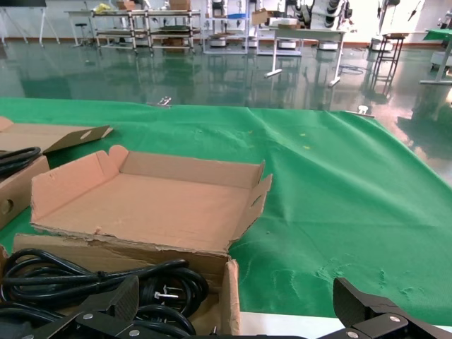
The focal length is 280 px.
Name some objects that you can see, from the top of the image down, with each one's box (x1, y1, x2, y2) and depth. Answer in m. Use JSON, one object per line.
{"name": "open cardboard box", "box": [251, 8, 269, 25], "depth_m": 3.040}
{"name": "metal shelf cart", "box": [147, 10, 201, 53], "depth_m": 4.472}
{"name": "metal shelf cart", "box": [91, 10, 152, 54], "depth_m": 4.673}
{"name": "white folding table", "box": [265, 29, 346, 87], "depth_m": 2.922}
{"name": "stool", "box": [376, 33, 408, 73], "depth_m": 3.733}
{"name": "green tablecloth", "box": [0, 99, 452, 325], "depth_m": 0.398}
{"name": "open cardboard box", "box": [0, 117, 112, 229], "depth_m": 0.357}
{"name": "open cardboard box", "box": [14, 145, 272, 334], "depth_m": 0.346}
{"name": "coiled black power cable", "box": [0, 147, 41, 177], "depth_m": 0.365}
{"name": "coiled black power cable", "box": [0, 249, 208, 338], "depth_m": 0.249}

